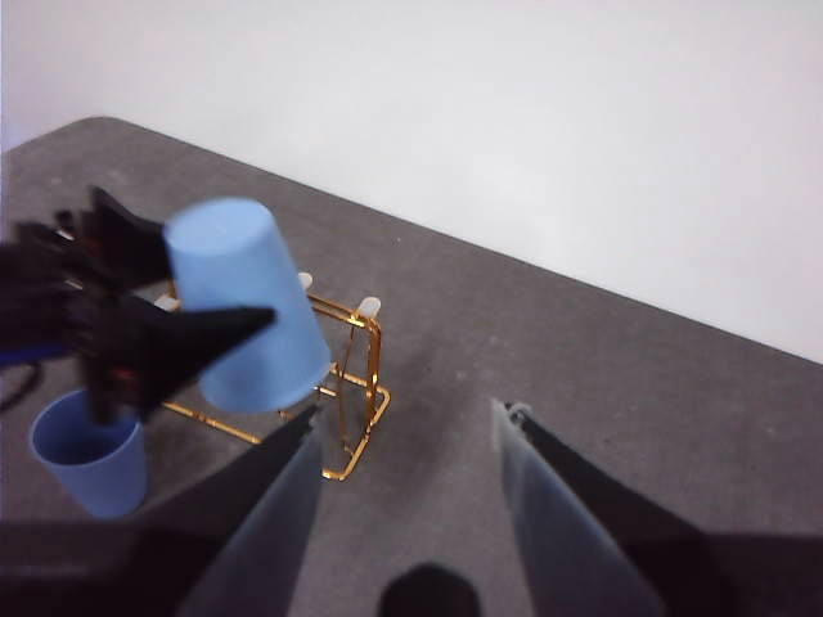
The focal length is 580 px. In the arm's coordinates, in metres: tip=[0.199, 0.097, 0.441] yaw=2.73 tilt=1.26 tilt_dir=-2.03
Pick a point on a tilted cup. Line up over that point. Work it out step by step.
Tilted cup: at (264, 277)
Spot straight below the gripper: below the picture
Offset right in the picture ≈ -0.074 m
Offset up in the picture ≈ 0.182 m
Picture right, in the arm's axes = (cos(yaw), sin(yaw)) = (cos(2.73), sin(2.73)) = (-0.916, 0.400)
Picture up, in the arm's axes = (-sin(yaw), cos(yaw)) = (-0.400, -0.916)
Move = offset right · picture right + offset up · picture up = -0.074 · (-0.916, 0.400) + 0.182 · (-0.400, -0.916) = (-0.005, -0.196) m
Target = tip + move = (0.199, 0.097) + (-0.005, -0.196) = (0.194, -0.099) m
Length of the move = √((-0.005)² + (-0.196)²) = 0.196 m
Lined up to begin with (within 0.02 m)? 0.196 ≥ 0.02, so no
